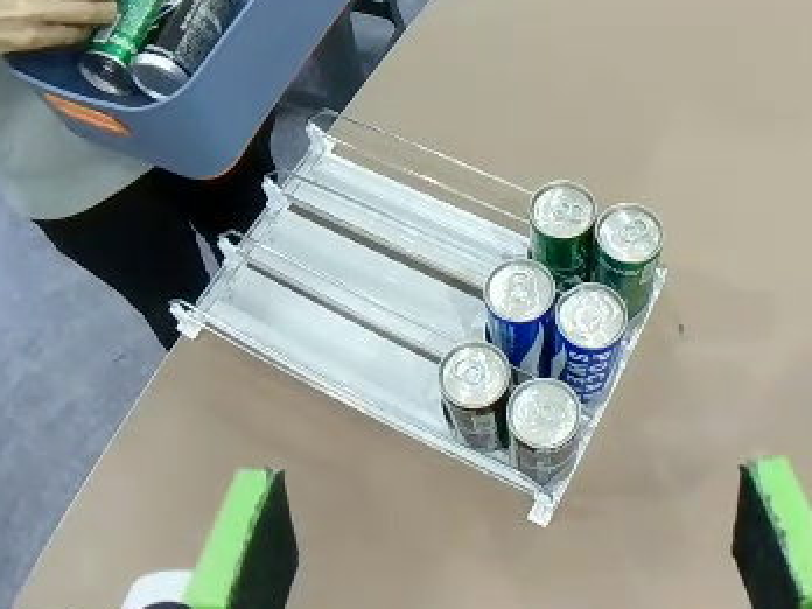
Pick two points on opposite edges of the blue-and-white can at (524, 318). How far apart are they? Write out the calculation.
Physical size ~ 4.5 cm
Opposite edges: (488, 318), (551, 318)
Apparent size = 551 - 488 = 63 px
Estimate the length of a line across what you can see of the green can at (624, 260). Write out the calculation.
Physical size ~ 4.5 cm
Opposite edges: (598, 260), (659, 260)
Apparent size = 659 - 598 = 61 px
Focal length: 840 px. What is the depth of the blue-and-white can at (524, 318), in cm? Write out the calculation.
Distance = focal length * physical size / apparent size = 840 * 4.5 / 63 = 60.0 cm
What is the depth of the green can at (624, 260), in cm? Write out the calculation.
Distance = focal length * physical size / apparent size = 840 * 4.5 / 61 = 62.0 cm
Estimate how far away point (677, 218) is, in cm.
79.8
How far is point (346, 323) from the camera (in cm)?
73.8
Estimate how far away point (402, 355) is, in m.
0.72
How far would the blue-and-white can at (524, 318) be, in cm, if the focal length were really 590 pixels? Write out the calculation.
Distance = focal length * physical size / apparent size = 590 * 4.5 / 63 = 42.1 cm
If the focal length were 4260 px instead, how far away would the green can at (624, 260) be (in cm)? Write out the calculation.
Distance = focal length * physical size / apparent size = 4260 * 4.5 / 61 = 314.3 cm
